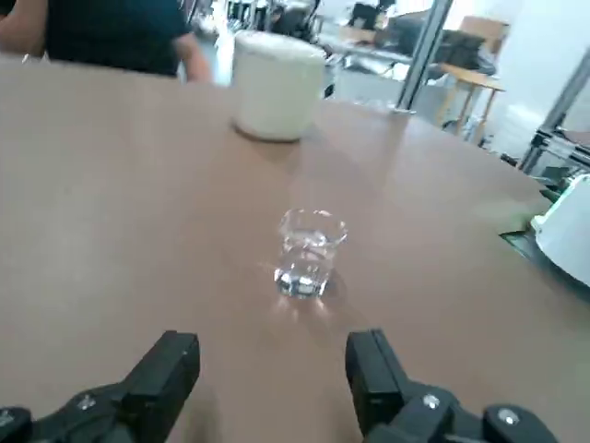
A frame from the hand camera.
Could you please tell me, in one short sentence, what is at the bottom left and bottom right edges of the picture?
Those are the black jaws of a gripper.
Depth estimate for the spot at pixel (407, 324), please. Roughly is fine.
It's roughly 29 cm from the lens.
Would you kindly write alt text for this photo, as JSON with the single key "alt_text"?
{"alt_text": "A small clear glass on a brown tabletop in front of a black gripper, with a white container behind it and a blurry room in the background."}
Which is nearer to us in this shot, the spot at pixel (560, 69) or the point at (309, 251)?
It looks like the point at (309, 251) is nearer.
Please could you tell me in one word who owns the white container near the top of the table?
Unknown
